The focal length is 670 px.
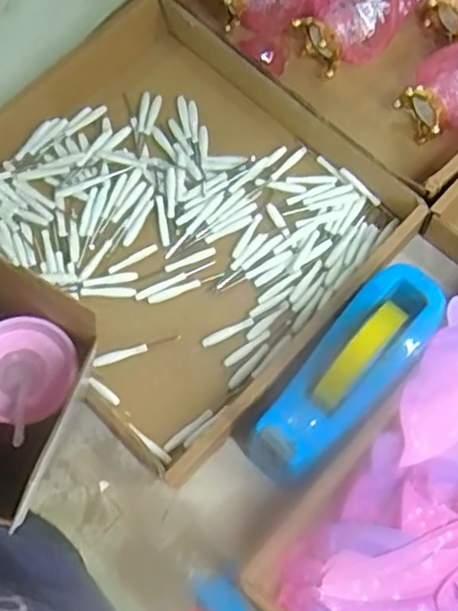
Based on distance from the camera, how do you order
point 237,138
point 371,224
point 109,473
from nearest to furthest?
point 109,473, point 371,224, point 237,138

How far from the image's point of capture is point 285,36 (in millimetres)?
748

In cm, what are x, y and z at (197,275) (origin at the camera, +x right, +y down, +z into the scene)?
(-3.1, -3.0, 66.5)

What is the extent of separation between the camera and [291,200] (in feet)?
2.253

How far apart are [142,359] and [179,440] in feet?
0.284

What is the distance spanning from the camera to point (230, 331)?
2.107ft

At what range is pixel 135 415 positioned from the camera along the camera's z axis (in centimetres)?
62.6

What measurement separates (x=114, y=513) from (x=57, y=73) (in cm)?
43.9

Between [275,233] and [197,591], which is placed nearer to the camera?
[197,591]

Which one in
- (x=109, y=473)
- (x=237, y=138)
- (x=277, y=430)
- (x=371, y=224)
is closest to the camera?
(x=277, y=430)

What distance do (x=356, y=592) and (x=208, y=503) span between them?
0.145m

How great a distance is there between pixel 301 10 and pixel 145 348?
0.409 metres

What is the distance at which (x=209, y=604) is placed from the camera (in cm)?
56.5

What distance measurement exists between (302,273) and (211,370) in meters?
0.130

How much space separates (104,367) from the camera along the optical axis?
63.4 centimetres

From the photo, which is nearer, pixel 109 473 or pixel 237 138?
pixel 109 473

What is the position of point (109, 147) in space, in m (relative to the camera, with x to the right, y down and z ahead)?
(-0.126, -0.167, 0.705)

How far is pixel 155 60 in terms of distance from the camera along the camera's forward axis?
750 millimetres

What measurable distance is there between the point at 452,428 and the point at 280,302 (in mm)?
198

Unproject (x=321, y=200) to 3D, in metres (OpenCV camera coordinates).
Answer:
(0.095, -0.108, 0.684)

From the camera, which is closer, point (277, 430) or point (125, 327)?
point (277, 430)

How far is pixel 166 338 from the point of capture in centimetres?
64.6

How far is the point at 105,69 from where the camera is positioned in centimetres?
72.0
